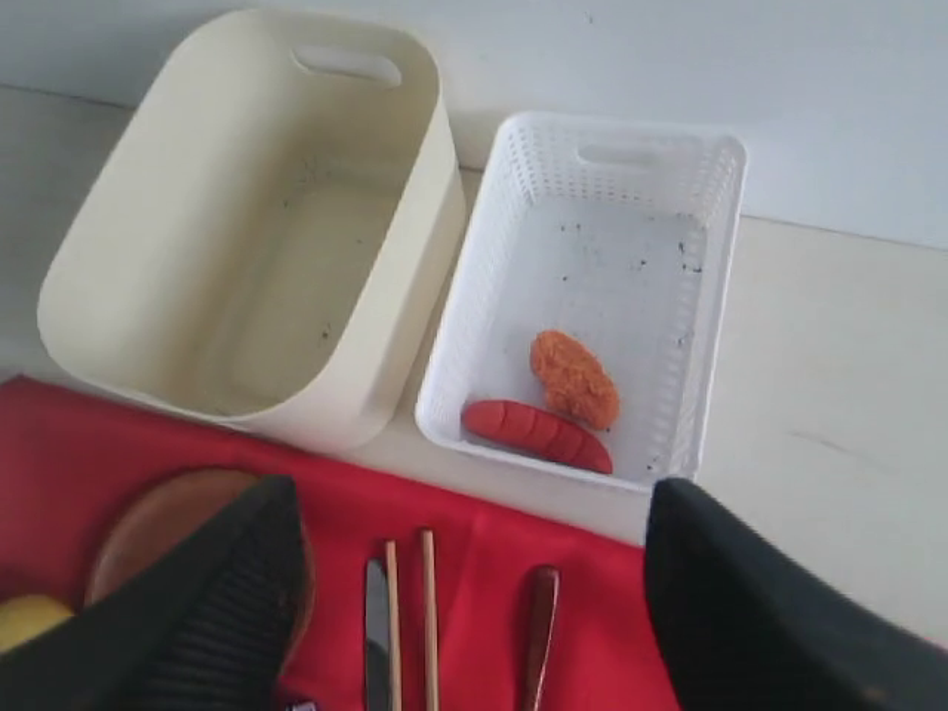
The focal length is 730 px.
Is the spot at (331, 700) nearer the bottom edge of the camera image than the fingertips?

yes

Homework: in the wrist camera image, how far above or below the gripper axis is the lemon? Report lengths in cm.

down: 24 centimeters

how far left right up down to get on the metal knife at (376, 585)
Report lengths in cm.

left: 5 centimeters, down: 23 centimeters

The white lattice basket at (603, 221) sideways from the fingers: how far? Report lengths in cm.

right: 9 centimeters

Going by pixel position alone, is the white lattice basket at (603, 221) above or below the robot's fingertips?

above

